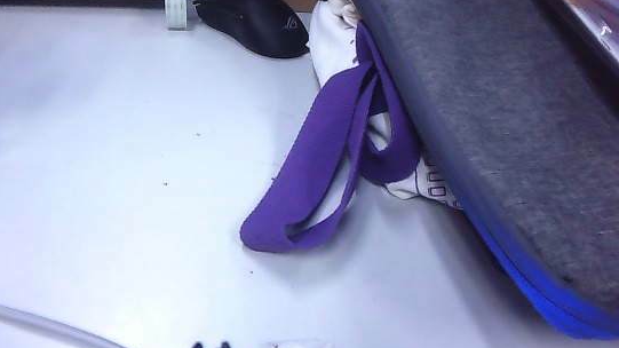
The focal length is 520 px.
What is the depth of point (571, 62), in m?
0.317
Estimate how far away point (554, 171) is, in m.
0.244
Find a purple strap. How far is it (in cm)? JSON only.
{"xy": [360, 91], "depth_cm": 34.1}
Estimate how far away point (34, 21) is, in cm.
50.0
